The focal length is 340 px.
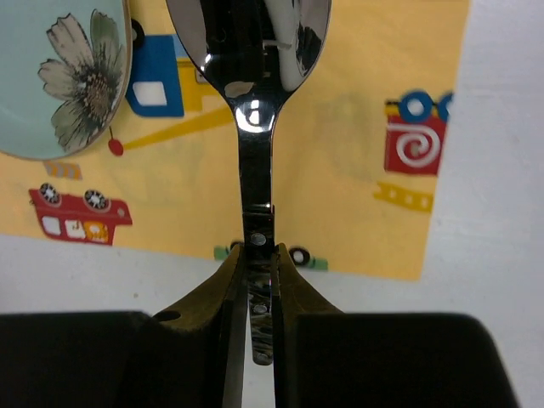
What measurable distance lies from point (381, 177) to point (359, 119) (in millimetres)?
40

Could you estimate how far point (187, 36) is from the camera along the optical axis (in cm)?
10.8

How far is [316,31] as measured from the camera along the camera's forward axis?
111mm

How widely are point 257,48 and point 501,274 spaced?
22.1 centimetres

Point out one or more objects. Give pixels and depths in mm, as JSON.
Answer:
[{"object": "mat", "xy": [357, 127], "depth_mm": 206}, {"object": "spoon", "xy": [253, 195], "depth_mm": 128}]

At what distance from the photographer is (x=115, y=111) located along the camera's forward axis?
0.711ft

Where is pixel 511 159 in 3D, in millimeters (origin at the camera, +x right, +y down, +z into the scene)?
(139, -27, 194)

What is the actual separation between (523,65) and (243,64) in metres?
0.16

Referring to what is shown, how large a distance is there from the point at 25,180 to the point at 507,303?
0.39 m

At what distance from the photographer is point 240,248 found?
13.4 centimetres

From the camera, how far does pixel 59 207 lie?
0.958ft

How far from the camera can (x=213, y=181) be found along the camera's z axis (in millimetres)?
245

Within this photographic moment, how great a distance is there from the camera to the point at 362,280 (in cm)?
25.3

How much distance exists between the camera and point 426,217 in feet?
0.72

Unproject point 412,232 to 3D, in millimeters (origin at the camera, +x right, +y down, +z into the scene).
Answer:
(94, 18, 227)

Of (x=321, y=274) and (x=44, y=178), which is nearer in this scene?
(x=321, y=274)

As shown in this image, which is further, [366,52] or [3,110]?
[3,110]

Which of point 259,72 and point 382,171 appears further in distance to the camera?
point 382,171
